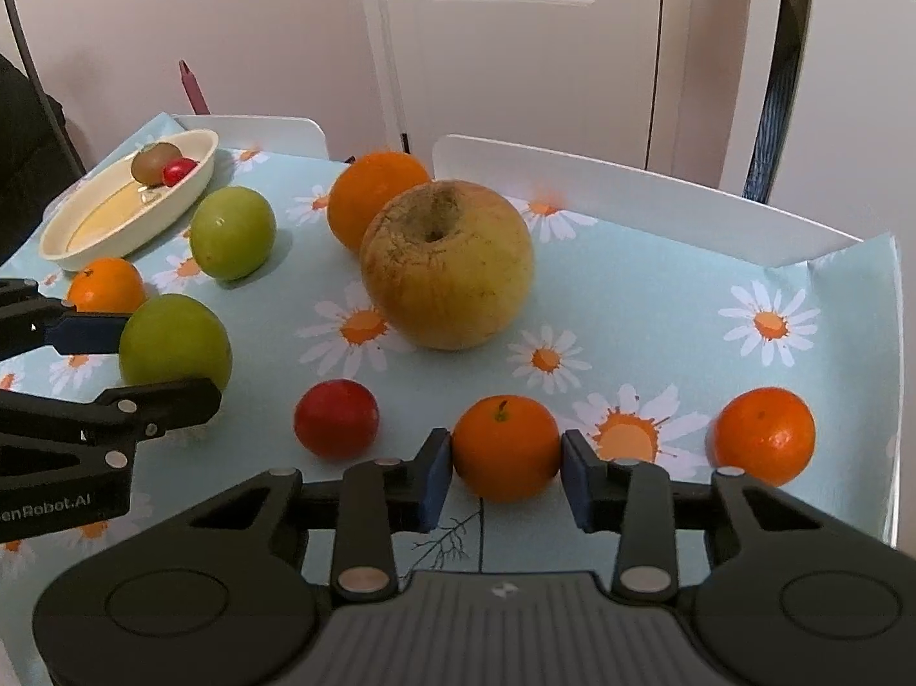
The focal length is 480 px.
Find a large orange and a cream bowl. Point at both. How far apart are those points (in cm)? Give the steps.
Large orange: pixel (508, 437), depth: about 12.9 cm
Cream bowl: pixel (168, 203), depth: about 28.6 cm
Gap across the image: about 27.8 cm
Depth gap = 28.6 - 12.9 = 15.7 cm
Total distance = sqrt(gap across the image^2 + depth gap^2) = sqrt(27.8^2 + 15.7^2) = 31.9 cm
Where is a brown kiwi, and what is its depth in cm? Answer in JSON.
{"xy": [147, 165], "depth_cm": 34.0}
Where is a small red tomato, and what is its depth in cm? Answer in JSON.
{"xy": [336, 414], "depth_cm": 16.4}
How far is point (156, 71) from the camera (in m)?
0.689
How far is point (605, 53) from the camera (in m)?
0.971
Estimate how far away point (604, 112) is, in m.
1.084
